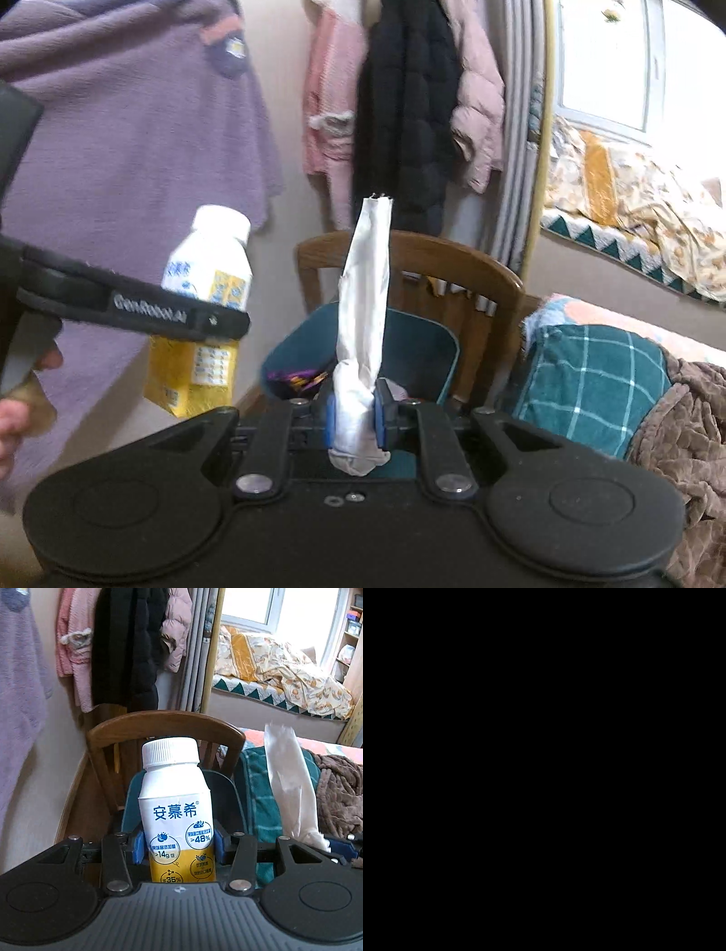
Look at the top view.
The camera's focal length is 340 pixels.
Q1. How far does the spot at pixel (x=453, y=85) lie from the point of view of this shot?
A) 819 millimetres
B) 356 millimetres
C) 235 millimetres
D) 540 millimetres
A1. A)

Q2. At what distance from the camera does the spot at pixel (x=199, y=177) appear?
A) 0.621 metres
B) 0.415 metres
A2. A)

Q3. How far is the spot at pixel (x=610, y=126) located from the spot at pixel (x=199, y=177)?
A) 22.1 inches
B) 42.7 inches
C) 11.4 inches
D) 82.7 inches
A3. D)

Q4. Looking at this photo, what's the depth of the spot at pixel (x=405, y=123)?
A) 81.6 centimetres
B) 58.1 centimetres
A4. A)

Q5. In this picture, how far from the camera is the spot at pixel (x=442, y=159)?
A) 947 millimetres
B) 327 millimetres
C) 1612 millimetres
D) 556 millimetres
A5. A)

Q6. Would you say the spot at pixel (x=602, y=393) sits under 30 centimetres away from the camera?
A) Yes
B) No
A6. B)

